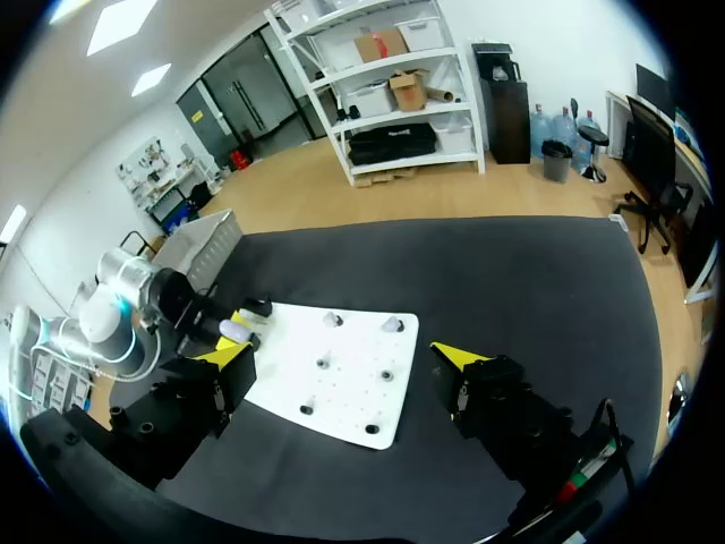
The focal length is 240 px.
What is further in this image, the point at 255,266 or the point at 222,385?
the point at 255,266

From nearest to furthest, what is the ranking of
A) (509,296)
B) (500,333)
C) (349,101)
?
(500,333)
(509,296)
(349,101)

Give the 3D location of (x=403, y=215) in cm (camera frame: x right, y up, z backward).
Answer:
(37.1, 32.7, -157.8)

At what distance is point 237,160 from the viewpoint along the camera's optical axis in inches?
160.04

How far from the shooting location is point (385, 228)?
40.6 cm

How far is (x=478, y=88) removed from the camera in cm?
139.5

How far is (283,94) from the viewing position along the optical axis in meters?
3.103

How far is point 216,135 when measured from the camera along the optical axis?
379.4cm

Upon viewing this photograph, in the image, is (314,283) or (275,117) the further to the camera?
(275,117)

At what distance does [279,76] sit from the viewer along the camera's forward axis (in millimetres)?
2813

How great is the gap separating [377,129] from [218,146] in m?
3.821

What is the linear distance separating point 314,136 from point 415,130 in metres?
2.427

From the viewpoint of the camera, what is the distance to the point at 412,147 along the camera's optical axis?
172.1 cm

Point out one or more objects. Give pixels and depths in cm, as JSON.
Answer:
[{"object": "box", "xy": [210, 238], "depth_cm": 48.9}, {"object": "board", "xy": [341, 397], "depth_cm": 23.8}, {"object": "case", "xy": [235, 329], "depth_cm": 29.0}]

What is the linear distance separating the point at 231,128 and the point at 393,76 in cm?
375.2

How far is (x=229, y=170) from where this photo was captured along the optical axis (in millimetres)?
4432

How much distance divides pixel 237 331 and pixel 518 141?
7.008 ft

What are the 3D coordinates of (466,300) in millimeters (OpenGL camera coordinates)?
(142, -45, -265)
